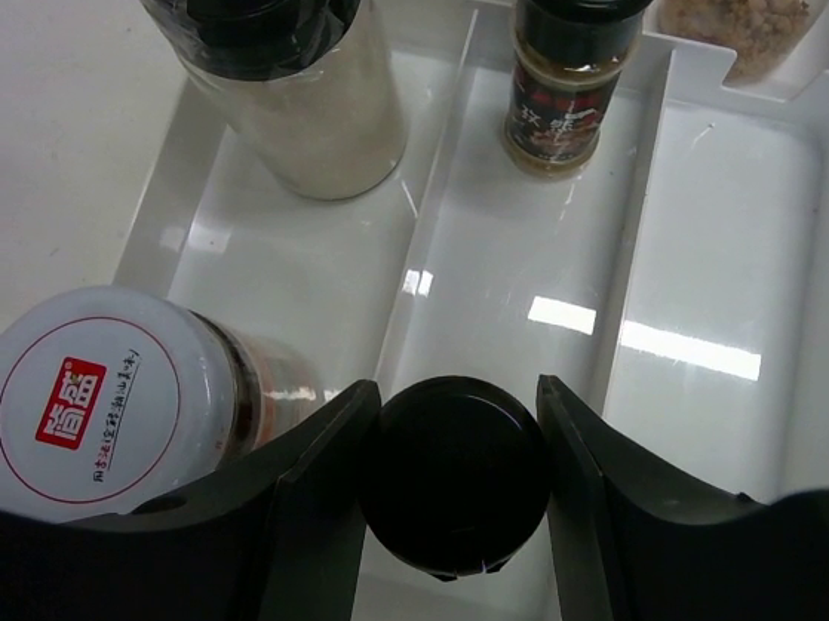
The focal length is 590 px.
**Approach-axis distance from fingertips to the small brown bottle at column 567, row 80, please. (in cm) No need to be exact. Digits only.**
9

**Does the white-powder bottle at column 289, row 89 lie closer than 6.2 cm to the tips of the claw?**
No.

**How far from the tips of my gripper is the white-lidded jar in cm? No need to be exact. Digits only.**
8

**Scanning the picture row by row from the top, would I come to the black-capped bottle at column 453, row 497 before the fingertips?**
No.

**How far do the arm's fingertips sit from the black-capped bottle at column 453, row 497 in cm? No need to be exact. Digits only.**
3

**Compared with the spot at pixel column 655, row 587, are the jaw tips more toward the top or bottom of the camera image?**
Top.

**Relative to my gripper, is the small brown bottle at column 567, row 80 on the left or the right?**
right

